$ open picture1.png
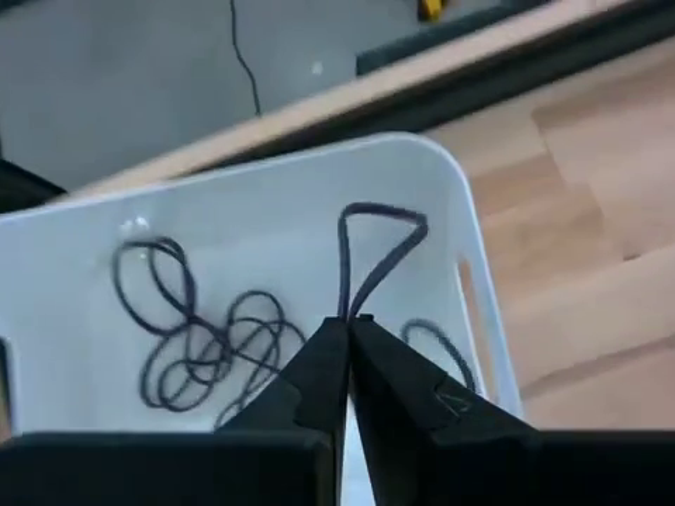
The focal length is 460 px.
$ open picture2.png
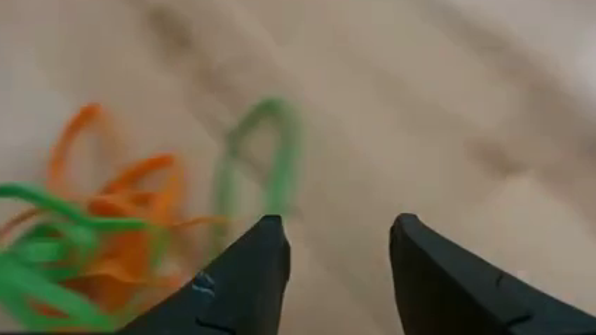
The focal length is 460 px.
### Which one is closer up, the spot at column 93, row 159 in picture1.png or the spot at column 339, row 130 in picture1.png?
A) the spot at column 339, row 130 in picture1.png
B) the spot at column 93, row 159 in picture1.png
A

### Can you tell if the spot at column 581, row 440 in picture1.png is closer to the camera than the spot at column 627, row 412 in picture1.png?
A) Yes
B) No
A

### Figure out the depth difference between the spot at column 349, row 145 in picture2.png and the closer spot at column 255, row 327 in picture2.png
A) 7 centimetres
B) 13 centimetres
B

